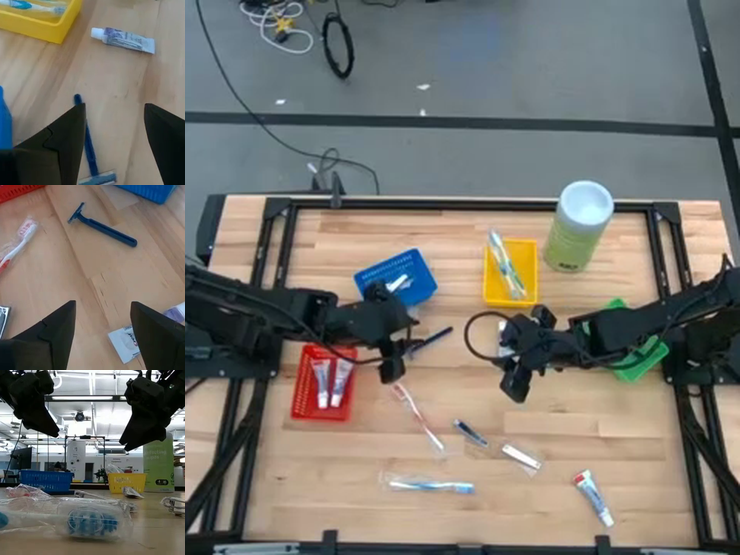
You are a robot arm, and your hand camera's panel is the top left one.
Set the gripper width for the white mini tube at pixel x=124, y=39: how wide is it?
about 0.025 meters

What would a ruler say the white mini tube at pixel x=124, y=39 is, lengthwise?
about 0.102 meters

